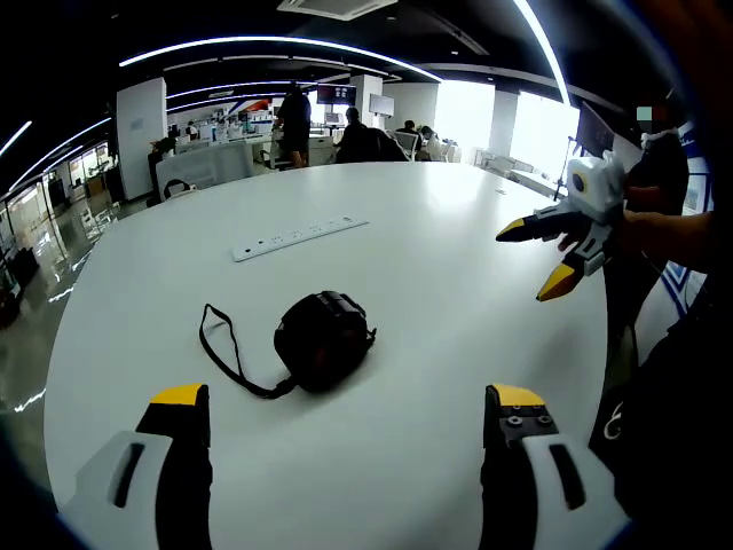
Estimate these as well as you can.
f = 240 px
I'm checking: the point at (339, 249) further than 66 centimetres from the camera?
no

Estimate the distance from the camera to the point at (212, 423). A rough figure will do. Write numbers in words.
seventeen centimetres

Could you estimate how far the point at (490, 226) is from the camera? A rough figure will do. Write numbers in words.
sixty-one centimetres

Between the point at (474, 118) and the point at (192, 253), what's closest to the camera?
the point at (192, 253)

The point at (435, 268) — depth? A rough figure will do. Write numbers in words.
forty-one centimetres

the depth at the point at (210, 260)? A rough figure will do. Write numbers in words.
thirty-eight centimetres

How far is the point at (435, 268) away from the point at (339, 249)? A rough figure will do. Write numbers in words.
eighteen centimetres

